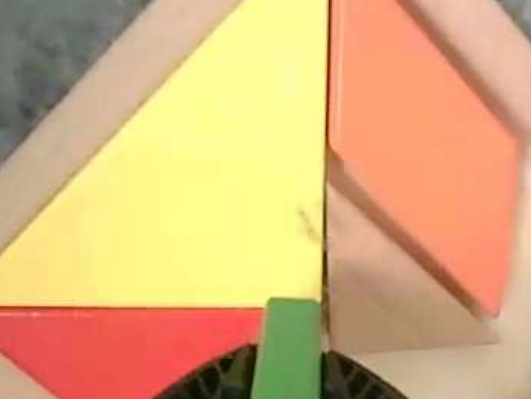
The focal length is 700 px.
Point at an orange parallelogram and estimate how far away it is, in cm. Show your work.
Pixel: (419, 144)
Edges: (350, 180), (465, 81)
Apparent size = √((465 - 350)² + (180 - 81)²) = 152 px
Actual size ≈ 3.0 cm
Depth = focal length · actual size / apparent size = 700 · 3.0 / 152 = 13.8 cm
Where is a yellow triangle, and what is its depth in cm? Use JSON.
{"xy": [187, 190], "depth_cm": 13.9}
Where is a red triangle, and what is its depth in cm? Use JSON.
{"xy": [87, 351], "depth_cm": 14.7}
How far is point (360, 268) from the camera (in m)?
0.15
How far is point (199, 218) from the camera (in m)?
0.14
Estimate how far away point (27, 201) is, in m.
0.14
